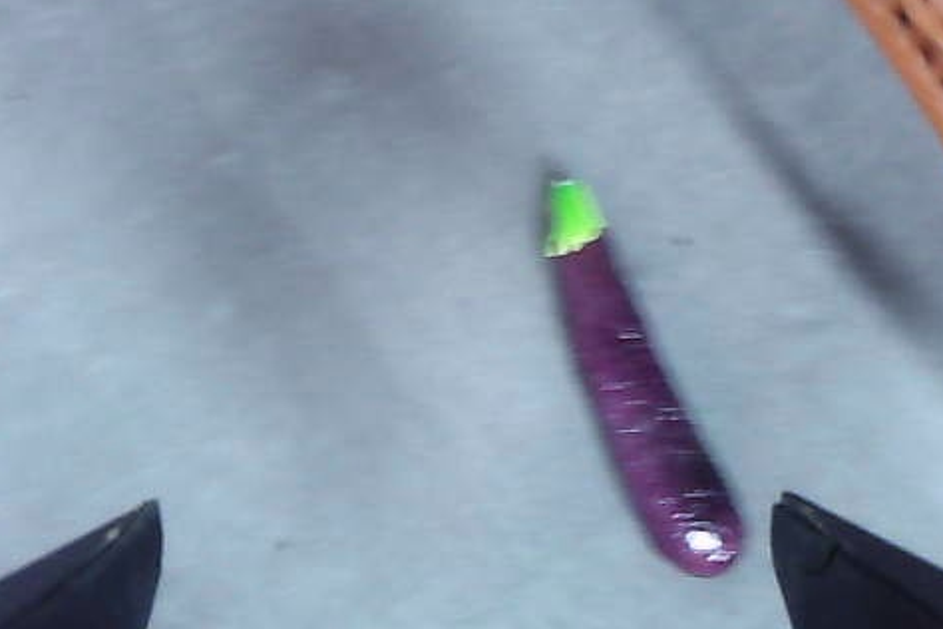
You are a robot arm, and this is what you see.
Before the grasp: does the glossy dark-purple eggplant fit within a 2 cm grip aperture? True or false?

false

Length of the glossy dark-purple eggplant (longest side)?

17.8 cm

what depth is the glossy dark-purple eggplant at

36.6 cm

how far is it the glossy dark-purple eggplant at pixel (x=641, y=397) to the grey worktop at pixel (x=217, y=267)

19.7 cm

